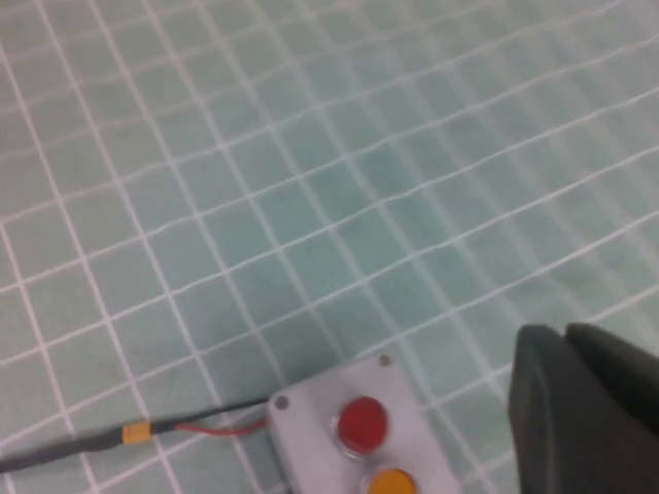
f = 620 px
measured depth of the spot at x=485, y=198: 48.4 centimeters
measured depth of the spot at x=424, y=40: 56.6 centimeters
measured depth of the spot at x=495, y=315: 43.6 centimeters
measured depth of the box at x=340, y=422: 32.3 centimeters
